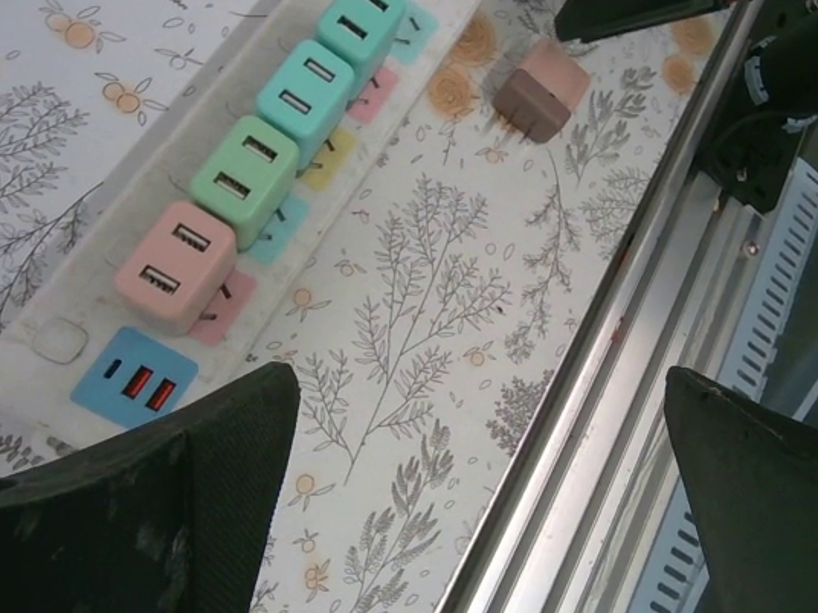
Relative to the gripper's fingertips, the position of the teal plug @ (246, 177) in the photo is higher.
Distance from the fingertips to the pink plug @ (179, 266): 0.121 m.
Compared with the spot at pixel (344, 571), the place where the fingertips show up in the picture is higher.
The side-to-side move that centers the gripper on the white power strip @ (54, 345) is 0.161 m to the left.
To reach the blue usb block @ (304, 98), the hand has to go left.
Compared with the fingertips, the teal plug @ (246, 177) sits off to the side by 0.086 m to the left.
